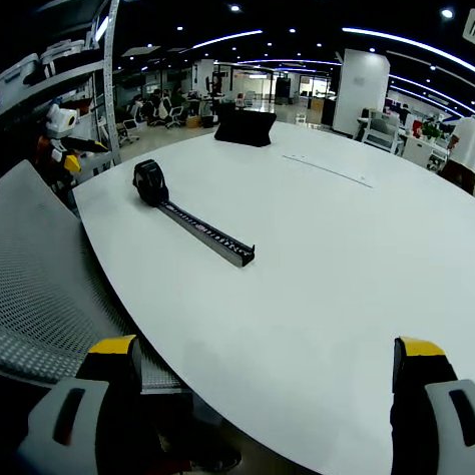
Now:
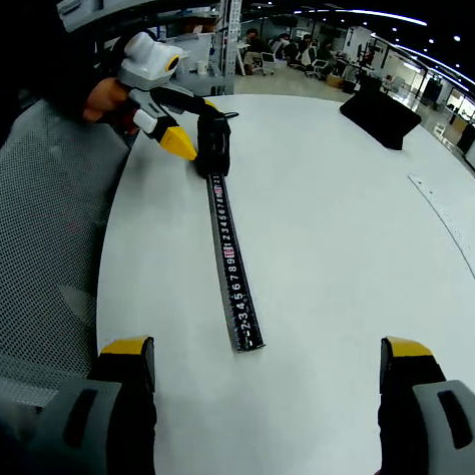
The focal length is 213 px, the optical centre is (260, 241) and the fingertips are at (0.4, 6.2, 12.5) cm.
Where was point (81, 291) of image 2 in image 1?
[97, 303]
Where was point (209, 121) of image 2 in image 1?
[140, 167]
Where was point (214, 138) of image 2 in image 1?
[149, 178]
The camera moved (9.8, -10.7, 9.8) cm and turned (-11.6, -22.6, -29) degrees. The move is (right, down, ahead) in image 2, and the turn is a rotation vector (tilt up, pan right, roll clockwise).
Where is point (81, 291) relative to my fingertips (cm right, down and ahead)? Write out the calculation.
In image 1: (97, 303)
Lens distortion: too large to triangulate
Depth by eye ≈ 18.5 cm
Right of the camera ≈ -21.8 cm
Down from the camera ≈ 6.1 cm
From the fingertips = (right, down, depth) - fingertips = (-21.8, 6.1, 18.5) - (0.4, 6.2, 12.5) = (-22.2, -0.1, 6.0) cm
Between the fingers? no
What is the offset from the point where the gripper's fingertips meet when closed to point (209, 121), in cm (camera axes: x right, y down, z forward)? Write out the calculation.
In image 1: (140, 167)
Lens distortion: too large to triangulate
Depth by eye ≈ 25.2 cm
Right of the camera ≈ -7.0 cm
Down from the camera ≈ -16.3 cm
From the fingertips = (right, down, depth) - fingertips = (-7.0, -16.3, 25.2) - (0.4, 6.2, 12.5) = (-7.4, -22.5, 12.7) cm
Between the fingers? no
